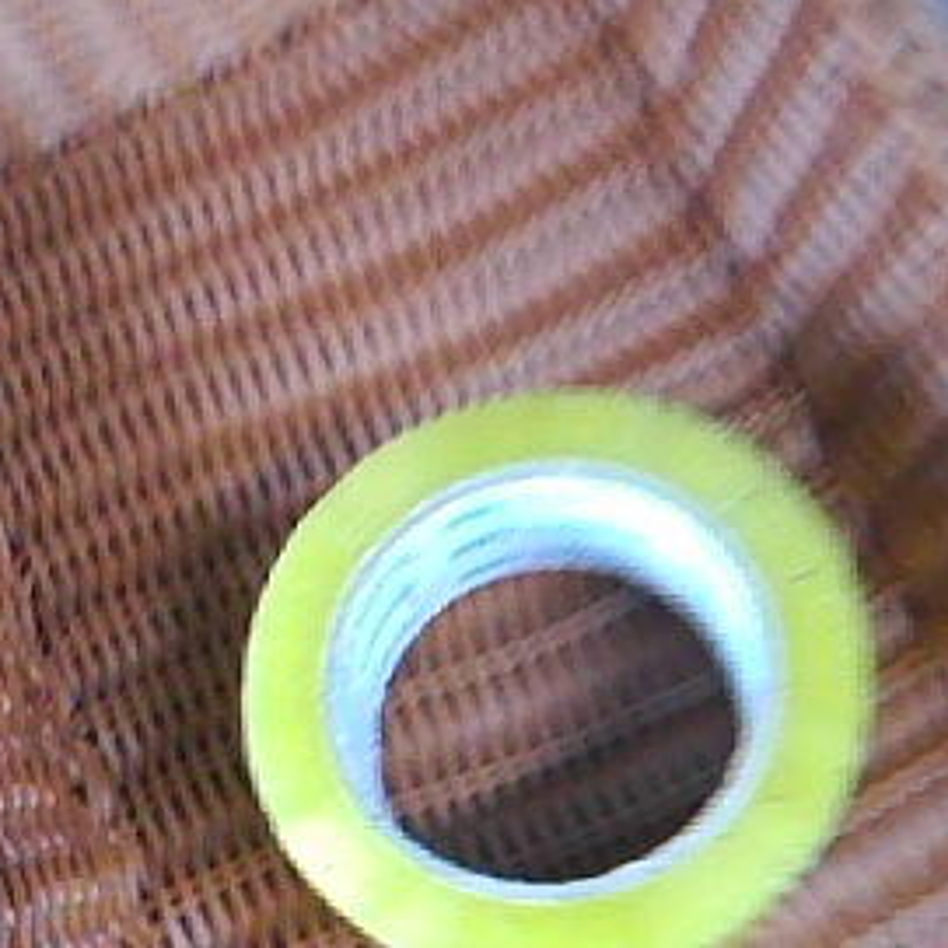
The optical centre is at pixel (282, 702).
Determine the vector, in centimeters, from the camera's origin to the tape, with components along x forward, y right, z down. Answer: [31.7, 5.2, -4.1]
